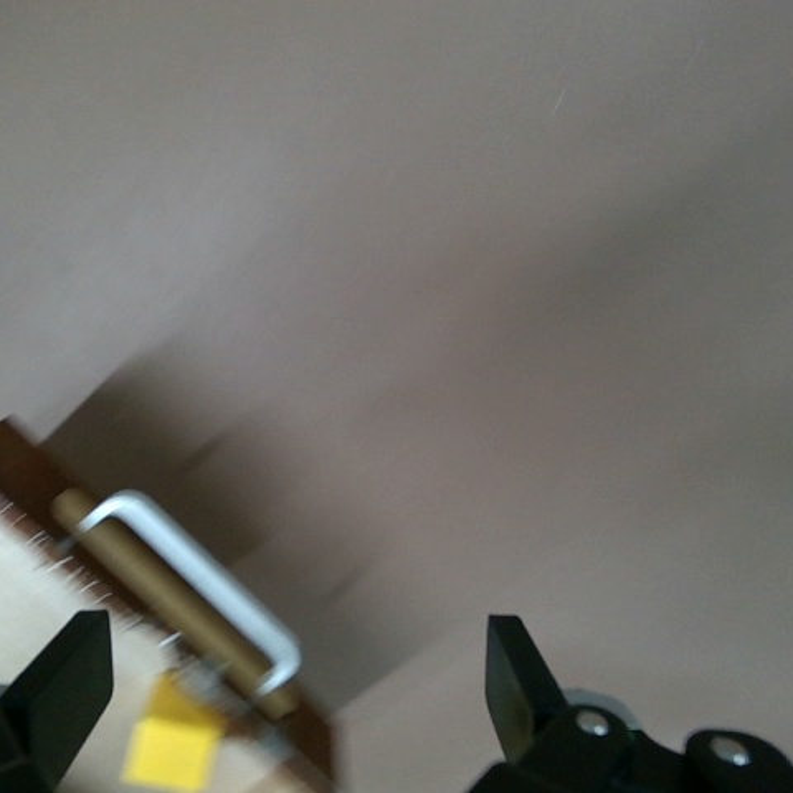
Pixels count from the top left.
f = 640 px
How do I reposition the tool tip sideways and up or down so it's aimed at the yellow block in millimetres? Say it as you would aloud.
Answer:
left ninety-eight millimetres and down one hundred eighty-four millimetres
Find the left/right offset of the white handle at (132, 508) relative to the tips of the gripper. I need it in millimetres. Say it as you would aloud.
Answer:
left one hundred fifteen millimetres
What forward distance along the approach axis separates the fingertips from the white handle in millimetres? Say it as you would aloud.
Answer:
two hundred sixteen millimetres
